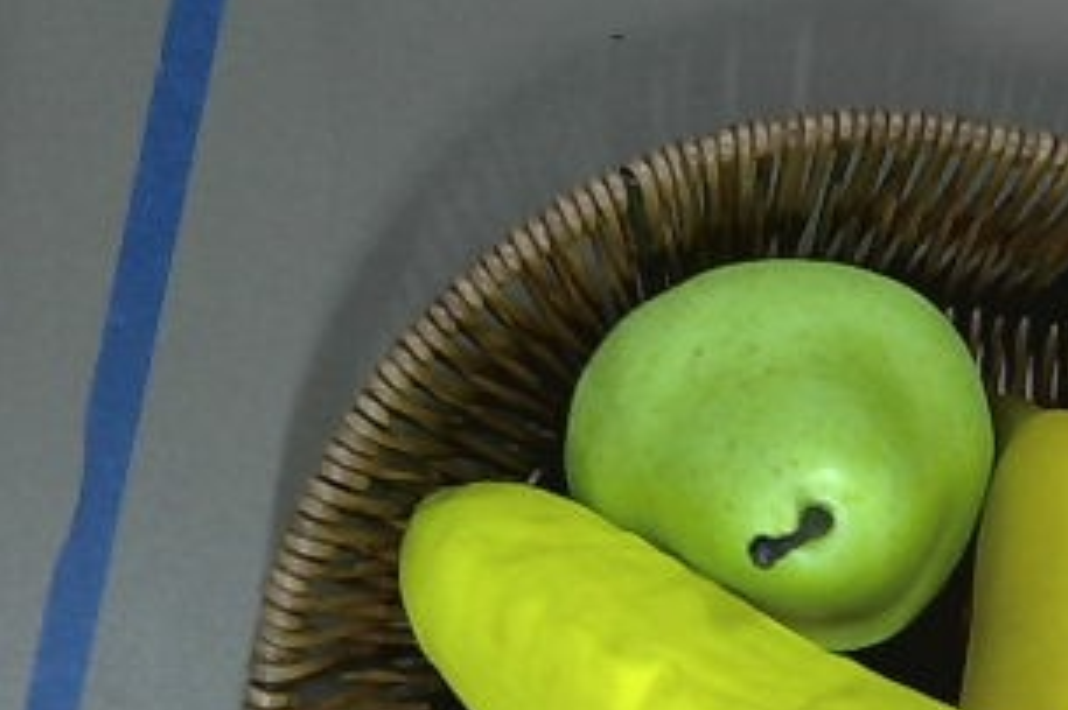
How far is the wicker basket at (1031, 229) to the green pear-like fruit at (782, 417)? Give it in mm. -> 85 mm
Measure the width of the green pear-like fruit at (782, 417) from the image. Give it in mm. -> 68 mm
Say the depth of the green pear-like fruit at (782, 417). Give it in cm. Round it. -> 26 cm
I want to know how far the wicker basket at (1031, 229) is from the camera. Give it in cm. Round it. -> 31 cm
